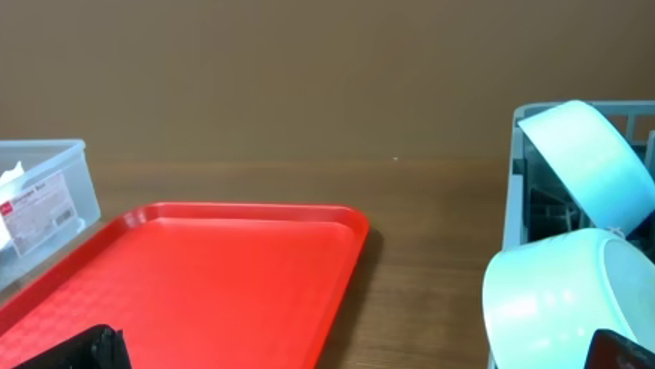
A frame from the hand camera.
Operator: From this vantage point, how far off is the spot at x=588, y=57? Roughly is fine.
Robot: Estimated at 52 centimeters.
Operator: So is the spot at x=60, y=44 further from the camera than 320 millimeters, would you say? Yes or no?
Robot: Yes.
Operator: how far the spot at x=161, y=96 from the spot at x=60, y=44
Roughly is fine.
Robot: Best guess: 17 centimeters.
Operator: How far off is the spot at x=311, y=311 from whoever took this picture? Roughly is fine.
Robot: Approximately 39 centimeters.
